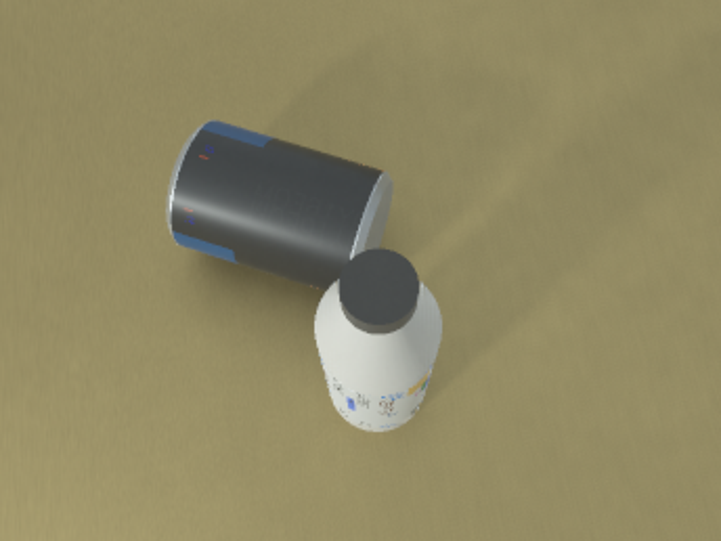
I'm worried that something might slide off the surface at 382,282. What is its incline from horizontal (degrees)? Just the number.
0
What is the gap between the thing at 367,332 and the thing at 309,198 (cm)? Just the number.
1.7
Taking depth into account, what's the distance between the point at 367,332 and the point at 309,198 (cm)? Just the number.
13.1
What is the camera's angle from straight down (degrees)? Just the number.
20
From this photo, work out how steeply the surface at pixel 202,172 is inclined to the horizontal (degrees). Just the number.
13
